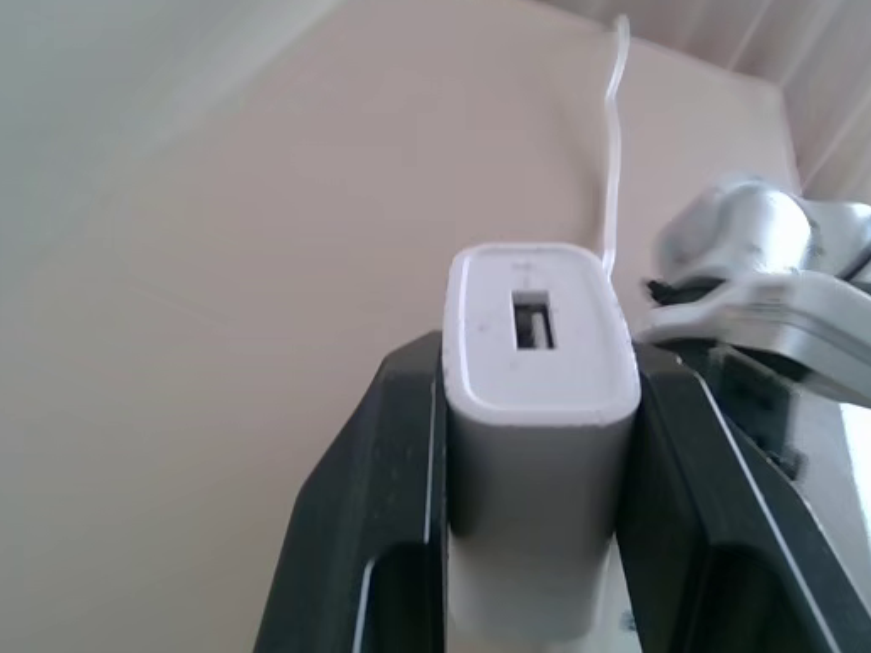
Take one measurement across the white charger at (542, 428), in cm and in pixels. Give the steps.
Physical size ≈ 5.7 cm
Edges: (537, 245), (548, 640)
Size in the image = √((548 − 537)² + (640 − 245)²) = 395 px
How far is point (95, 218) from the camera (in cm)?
32.1
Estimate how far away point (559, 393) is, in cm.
7.3
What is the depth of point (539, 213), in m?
0.399
